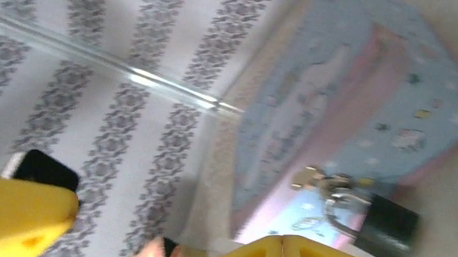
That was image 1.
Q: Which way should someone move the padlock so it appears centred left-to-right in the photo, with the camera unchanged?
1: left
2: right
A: 1
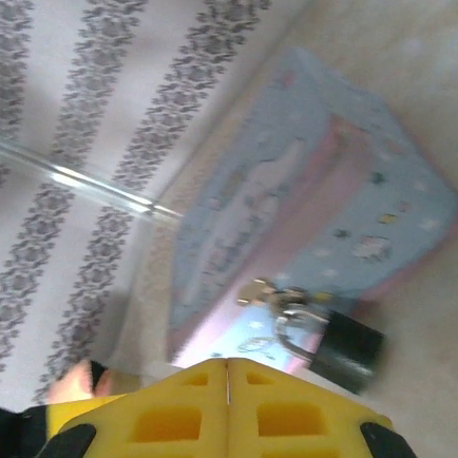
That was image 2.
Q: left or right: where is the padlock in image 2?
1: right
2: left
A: 1
